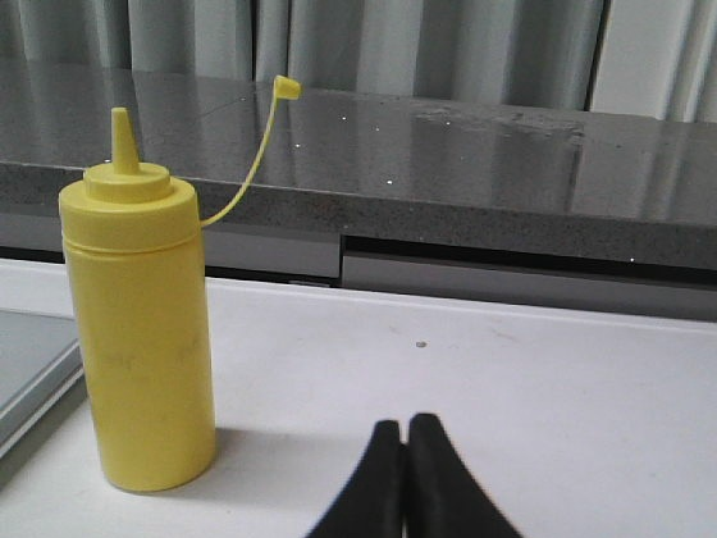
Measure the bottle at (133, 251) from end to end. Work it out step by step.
True size ≈ 19.9 cm
Endpoints: (116, 108), (162, 488)
Apparent size = √((162 − 116)² + (488 − 108)²) = 383 px
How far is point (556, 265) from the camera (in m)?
0.600
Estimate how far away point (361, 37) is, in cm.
114.1
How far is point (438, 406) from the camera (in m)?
0.445
